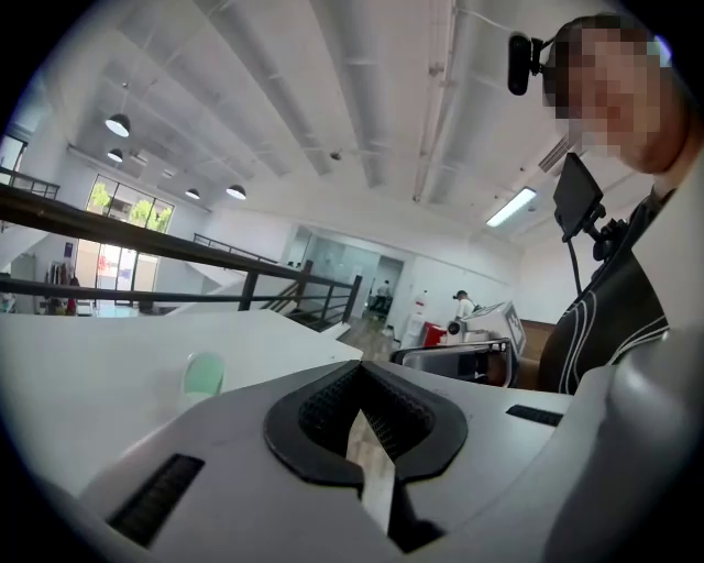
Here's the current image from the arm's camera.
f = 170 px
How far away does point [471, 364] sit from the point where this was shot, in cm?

14.5 centimeters

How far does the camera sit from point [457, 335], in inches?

8.4 inches

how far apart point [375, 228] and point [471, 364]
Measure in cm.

360.0 centimeters

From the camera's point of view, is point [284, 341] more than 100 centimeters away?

no

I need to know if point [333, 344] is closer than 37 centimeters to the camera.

no

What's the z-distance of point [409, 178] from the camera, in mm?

2883 millimeters

